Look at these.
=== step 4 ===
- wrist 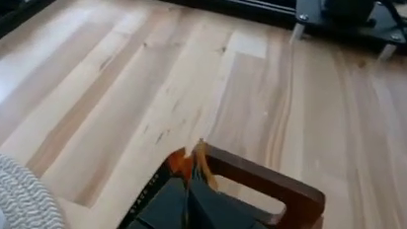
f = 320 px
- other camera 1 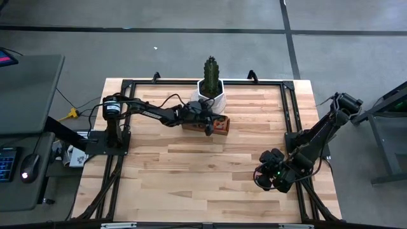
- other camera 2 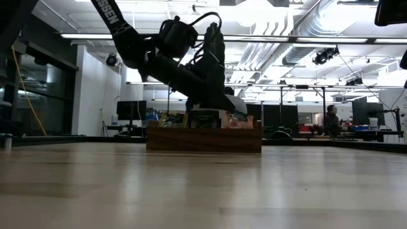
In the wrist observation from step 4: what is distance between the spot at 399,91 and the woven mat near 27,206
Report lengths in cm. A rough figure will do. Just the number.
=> 37
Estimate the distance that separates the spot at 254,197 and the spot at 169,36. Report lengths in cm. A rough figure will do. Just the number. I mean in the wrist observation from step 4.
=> 23
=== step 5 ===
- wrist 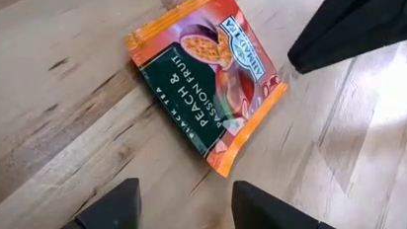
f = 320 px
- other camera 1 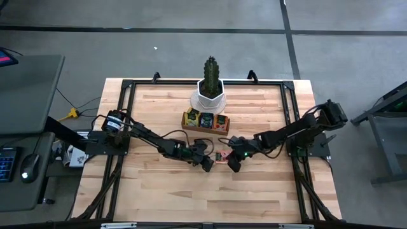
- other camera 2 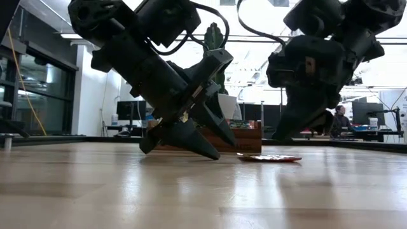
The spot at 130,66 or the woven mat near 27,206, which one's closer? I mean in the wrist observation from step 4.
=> woven mat near 27,206
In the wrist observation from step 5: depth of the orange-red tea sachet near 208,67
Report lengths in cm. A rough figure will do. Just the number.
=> 14
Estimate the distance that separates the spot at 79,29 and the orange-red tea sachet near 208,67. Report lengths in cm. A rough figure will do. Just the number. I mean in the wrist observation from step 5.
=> 6
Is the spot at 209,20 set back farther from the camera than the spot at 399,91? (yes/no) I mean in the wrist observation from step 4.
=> yes
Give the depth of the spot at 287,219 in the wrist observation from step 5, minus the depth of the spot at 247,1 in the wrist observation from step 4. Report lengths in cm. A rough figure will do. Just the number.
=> -38
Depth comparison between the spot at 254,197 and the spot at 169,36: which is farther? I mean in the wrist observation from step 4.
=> spot at 169,36
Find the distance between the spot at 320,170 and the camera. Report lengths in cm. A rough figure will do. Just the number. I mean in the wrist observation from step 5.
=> 19
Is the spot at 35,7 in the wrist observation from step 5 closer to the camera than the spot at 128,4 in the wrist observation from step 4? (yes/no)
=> yes
